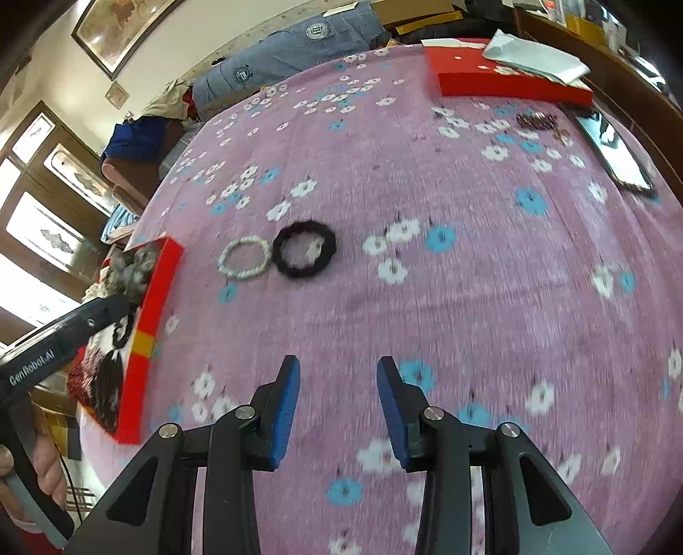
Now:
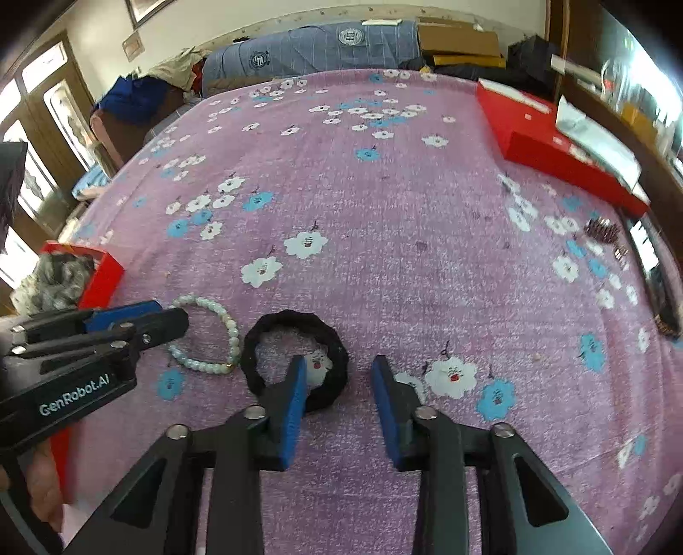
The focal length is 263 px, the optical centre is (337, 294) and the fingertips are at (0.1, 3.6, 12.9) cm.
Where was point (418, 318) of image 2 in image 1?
[376, 204]
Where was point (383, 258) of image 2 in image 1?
[352, 180]
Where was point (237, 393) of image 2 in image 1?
[272, 280]
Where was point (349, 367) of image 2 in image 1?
[337, 242]
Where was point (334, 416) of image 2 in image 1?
[332, 270]
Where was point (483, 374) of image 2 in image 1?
[425, 223]
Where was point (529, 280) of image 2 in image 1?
[458, 165]
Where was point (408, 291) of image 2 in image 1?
[369, 192]
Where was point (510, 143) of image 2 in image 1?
[441, 83]
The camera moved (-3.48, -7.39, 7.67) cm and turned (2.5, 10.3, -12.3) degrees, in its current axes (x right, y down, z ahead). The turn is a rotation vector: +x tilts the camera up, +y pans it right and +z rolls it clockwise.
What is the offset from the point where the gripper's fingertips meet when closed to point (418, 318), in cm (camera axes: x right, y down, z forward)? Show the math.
Same point in image 1: (376, 204)
Lens distortion: small
With the camera's turn undone = (376, 204) rotated by (-2.5, -10.3, 12.3) degrees = (345, 223)
Shift in y = 223 - 318 = -95 px
Pixels from centre = 223 - 294 = -71 px
Depth = (focal length · move down - pixels from centre · move ahead) / shift = (263 · (-7.39) - (-71) · 7.67) / (-95) = (-1943.57 - (-544.57)) / (-95) = -1399 / (-95) = 14.7 cm
Right of the camera ≈ 4.7 cm
Down from the camera ≈ 1.4 cm
Offset = (right, down, depth) - fingertips = (4.7, 1.4, 14.7) - (0.1, 3.6, 12.9) = (4.6, -2.2, 1.8) cm
If I closed now, would that point be between the fingertips? no
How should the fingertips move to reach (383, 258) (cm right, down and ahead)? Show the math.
Same point in image 1: (352, 180)
Lens distortion: too large to triangulate
Estimated depth ≈ 15.9 cm
Right of the camera = (x - centre x) · depth / focal length = (383 - 337) · 15.9 / 263 = 2.8 cm
Down from the camera = (y - centre y) · depth / focal length = (258 - 294) · 15.9 / 263 = -2.2 cm
Offset = (right, down, depth) - fingertips = (2.8, -2.2, 15.9) - (0.1, 3.6, 12.9) = (2.7, -5.8, 3.0) cm
If I closed now, would that point be between the fingertips? no
